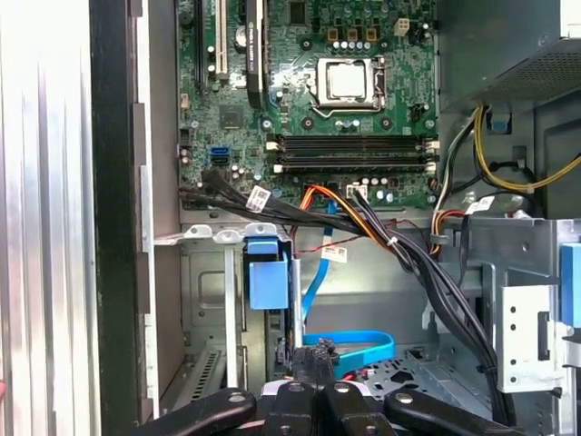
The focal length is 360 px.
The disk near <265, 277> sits 198 mm from the camera.
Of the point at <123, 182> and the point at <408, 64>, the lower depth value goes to the point at <123, 182>.
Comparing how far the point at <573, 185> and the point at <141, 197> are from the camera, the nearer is the point at <141, 197>.
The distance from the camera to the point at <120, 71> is 175 mm.
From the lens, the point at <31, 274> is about 344 mm away.
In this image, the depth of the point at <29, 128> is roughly 342 mm.
